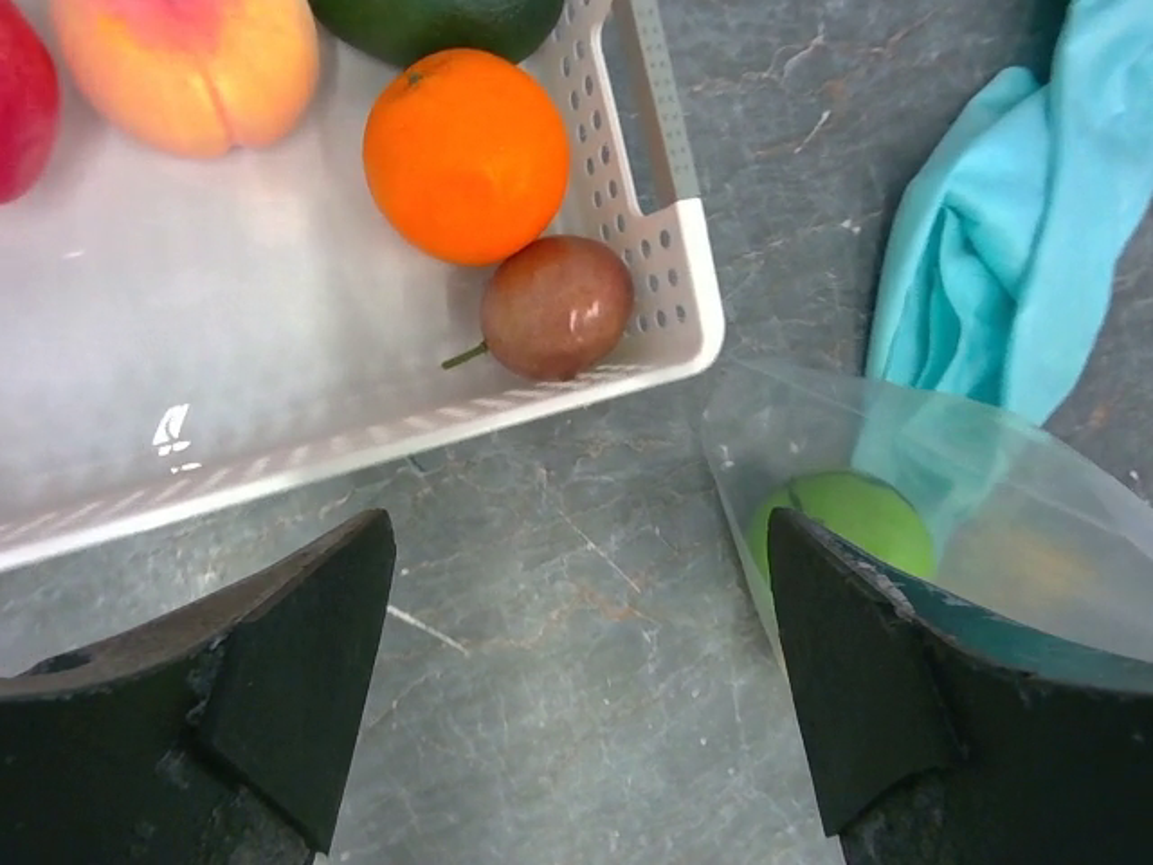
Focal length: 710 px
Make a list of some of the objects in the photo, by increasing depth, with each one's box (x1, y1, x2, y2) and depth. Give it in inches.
- peach: [50, 0, 319, 157], 8.9 in
- orange fruit: [362, 49, 569, 267], 9.6 in
- white plastic basket: [0, 0, 724, 569], 11.0 in
- turquoise cloth: [867, 0, 1153, 425], 15.3 in

